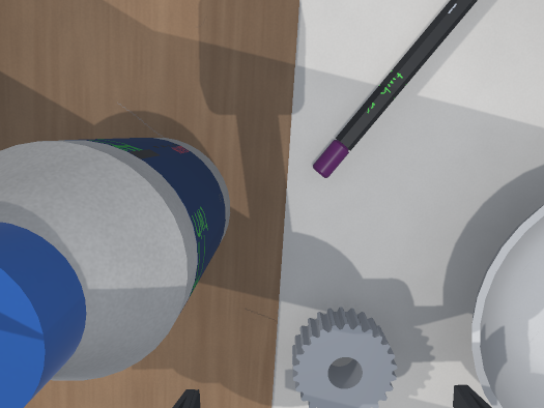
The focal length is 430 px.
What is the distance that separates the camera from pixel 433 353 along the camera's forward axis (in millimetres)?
182

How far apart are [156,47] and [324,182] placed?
0.08m

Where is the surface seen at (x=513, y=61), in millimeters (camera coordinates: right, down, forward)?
(94, -55, 162)

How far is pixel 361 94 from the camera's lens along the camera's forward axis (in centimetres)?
16.5

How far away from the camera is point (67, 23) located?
16.4 cm

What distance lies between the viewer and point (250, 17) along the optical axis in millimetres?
162

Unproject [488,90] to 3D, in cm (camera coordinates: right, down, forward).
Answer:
(8.5, -4.4, 16.4)

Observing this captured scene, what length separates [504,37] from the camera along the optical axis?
0.16 m

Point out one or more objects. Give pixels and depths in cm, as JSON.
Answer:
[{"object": "gear", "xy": [350, 378], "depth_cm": 17.3}, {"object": "pencil", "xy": [407, 66], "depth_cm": 15.6}, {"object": "bottle", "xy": [77, 262], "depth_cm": 7.6}]

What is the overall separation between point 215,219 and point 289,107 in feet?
0.19

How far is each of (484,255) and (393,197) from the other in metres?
0.05

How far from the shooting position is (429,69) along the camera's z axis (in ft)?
0.54

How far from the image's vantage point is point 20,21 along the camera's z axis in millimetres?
164

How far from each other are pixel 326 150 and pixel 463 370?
115mm

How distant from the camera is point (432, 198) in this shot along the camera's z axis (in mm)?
171
